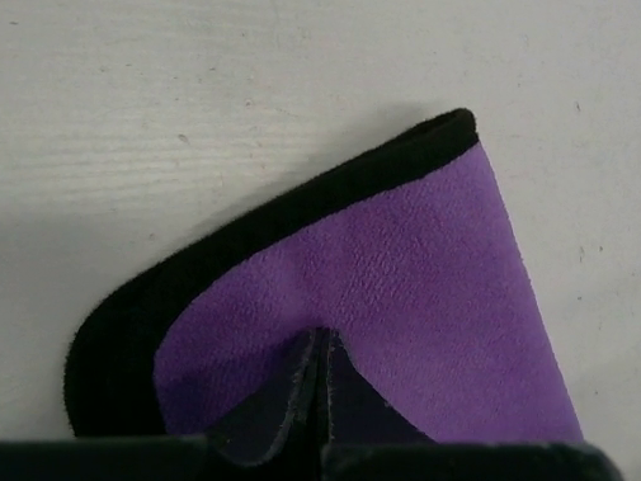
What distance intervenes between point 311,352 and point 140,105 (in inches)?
3.01

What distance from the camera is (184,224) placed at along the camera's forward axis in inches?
5.32

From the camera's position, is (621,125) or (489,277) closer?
(489,277)

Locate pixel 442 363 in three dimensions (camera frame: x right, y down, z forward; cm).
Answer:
(4.4, 4.4, 17.5)

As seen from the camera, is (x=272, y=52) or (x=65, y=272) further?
(x=272, y=52)

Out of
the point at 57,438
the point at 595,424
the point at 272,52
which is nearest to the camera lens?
the point at 57,438

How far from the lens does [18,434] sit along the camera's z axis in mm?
118

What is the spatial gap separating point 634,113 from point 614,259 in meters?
0.073

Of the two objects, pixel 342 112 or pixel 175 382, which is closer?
pixel 175 382

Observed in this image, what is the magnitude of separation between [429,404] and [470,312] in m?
0.036

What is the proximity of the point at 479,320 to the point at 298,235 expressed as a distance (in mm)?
79

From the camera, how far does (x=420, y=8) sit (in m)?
0.172

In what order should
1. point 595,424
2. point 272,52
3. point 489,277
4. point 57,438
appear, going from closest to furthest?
point 57,438, point 272,52, point 489,277, point 595,424

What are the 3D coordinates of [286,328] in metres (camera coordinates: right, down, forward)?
(-0.010, 0.026, 0.147)

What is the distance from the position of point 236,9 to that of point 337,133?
0.045 meters

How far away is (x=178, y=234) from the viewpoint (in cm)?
13.4

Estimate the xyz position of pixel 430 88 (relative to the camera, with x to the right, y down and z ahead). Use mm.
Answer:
(39, -54, 174)

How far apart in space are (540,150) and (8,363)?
0.644 feet

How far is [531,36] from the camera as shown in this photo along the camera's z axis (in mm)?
199

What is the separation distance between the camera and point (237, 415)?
0.085 m

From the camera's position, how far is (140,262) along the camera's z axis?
13.0 centimetres

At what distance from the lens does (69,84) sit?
0.402 feet

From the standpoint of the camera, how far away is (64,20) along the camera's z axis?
0.400 ft
